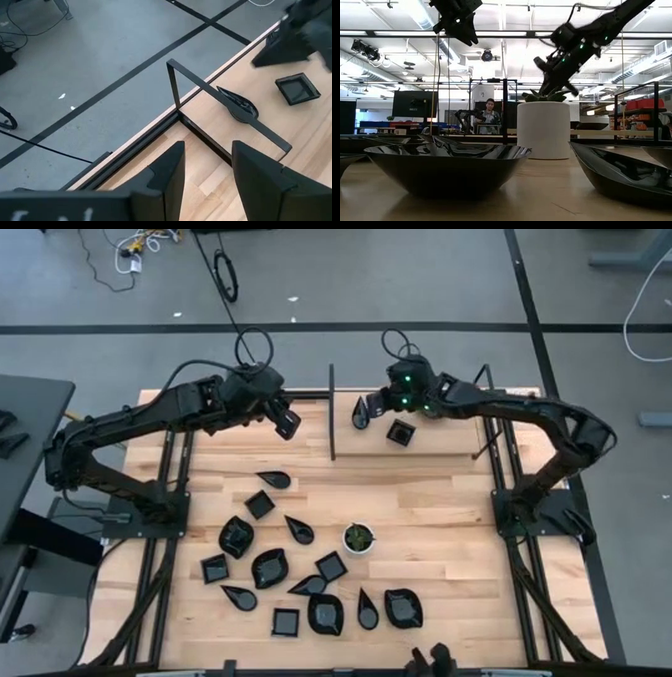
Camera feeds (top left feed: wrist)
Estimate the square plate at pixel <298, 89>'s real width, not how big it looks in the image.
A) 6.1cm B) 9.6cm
A

